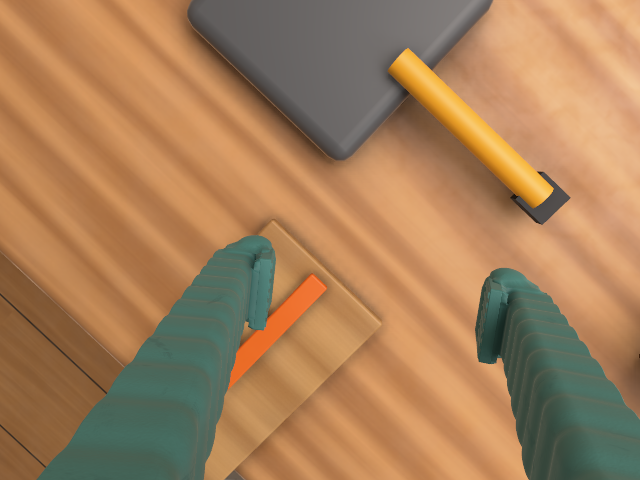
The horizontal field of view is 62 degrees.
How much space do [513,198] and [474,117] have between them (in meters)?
0.074

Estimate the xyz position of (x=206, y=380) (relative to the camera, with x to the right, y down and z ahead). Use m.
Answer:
(-0.028, 0.034, 0.130)

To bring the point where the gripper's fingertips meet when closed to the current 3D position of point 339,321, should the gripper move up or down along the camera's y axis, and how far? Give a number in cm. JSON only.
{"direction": "down", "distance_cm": 4.4}

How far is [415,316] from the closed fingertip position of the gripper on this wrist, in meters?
0.203

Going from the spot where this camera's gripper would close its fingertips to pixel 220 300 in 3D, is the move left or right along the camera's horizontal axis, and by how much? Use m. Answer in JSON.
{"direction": "left", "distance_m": 0.067}

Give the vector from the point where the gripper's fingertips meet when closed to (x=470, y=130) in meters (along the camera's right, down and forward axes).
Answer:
(0.087, -0.116, 0.114)

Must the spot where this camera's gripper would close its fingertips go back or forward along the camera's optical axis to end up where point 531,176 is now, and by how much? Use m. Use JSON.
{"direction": "forward", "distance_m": 0.115}

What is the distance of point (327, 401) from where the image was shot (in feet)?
1.677

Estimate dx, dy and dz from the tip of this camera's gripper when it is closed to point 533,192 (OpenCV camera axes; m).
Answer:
(0.136, -0.068, 0.116)

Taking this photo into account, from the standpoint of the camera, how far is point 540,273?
0.474 meters

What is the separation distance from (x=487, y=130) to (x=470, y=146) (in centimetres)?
1.7

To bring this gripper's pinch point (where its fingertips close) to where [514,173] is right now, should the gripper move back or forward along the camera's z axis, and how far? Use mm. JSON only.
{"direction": "forward", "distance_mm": 115}

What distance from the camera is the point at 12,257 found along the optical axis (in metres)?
0.526

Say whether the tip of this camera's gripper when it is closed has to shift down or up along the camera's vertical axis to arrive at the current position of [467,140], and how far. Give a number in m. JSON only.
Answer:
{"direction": "up", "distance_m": 0.109}

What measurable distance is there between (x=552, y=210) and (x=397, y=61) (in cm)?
17.1

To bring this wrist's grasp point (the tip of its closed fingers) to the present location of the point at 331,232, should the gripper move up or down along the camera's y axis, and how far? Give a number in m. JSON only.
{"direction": "up", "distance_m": 0.038}

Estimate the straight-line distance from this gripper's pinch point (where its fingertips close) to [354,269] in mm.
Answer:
191

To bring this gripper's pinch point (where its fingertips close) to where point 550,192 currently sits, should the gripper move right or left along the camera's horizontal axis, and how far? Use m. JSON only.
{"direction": "right", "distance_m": 0.150}

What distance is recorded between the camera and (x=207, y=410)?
12.3 centimetres

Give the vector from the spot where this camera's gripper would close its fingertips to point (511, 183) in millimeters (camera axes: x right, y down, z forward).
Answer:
(121, -76, 120)
